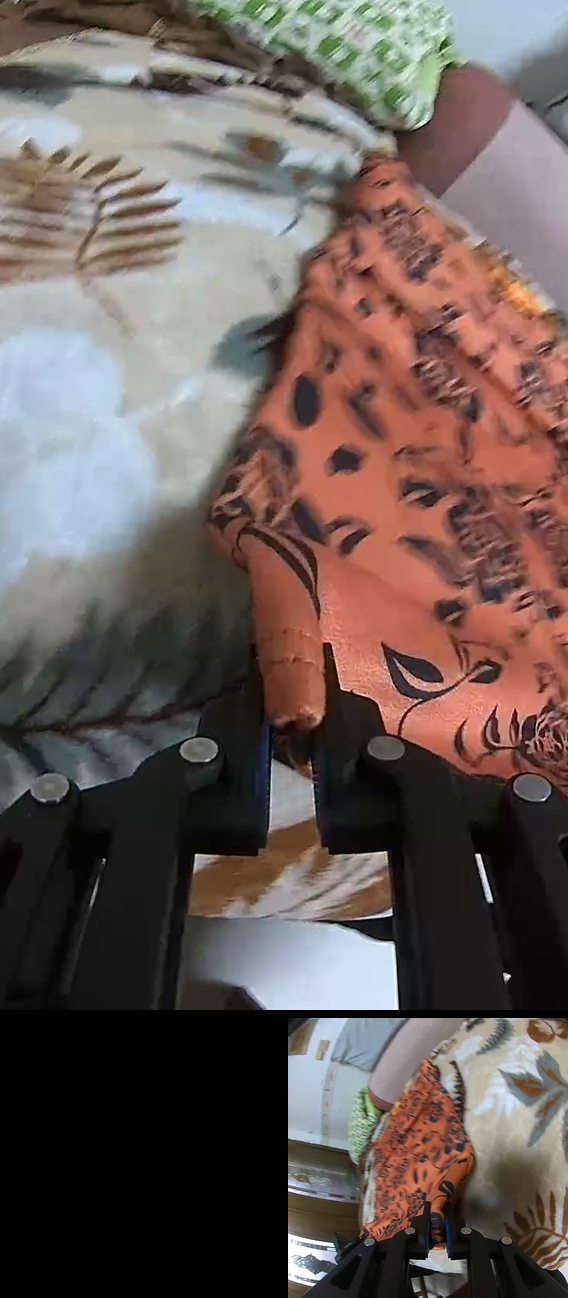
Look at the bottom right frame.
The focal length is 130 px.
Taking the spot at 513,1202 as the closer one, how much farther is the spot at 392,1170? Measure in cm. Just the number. 30.1
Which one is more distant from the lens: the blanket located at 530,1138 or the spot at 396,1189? spot at 396,1189
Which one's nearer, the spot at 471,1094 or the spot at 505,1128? spot at 505,1128
